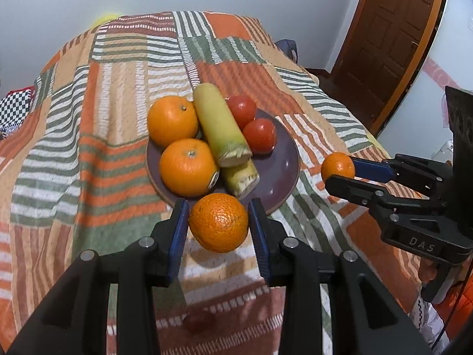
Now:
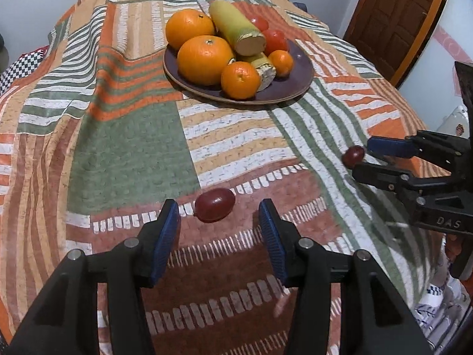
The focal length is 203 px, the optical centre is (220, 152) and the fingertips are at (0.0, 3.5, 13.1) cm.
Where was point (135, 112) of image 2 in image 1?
[122, 223]
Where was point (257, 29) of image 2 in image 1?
[242, 140]
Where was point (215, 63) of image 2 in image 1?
[197, 181]
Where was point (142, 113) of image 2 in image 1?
[129, 226]
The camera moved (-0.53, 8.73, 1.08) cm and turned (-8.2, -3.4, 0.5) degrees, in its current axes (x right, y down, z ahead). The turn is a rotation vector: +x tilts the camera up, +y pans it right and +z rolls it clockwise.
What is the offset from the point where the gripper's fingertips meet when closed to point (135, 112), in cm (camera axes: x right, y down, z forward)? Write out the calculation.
In image 1: (122, 223)
Lens distortion: too large to triangulate
Depth by eye ≈ 18.8 cm
Right of the camera ≈ -8.4 cm
Down from the camera ≈ -4.1 cm
From the fingertips = (right, down, depth) - fingertips = (-8.4, -4.1, 18.8) - (0.0, 3.5, 13.1) = (-8.4, -7.6, 5.7) cm
Is that point where the fingertips would close? no
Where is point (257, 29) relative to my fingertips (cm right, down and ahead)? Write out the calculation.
In image 1: (242, 140)
Lens distortion: too large to triangulate
Depth by eye ≈ 17.7 cm
Right of the camera ≈ 3.8 cm
Down from the camera ≈ -12.5 cm
From the fingertips = (right, down, depth) - fingertips = (3.8, -12.5, 17.7) - (0.0, 3.5, 13.1) = (3.8, -16.0, 4.6) cm
Is that point where the fingertips would close? no
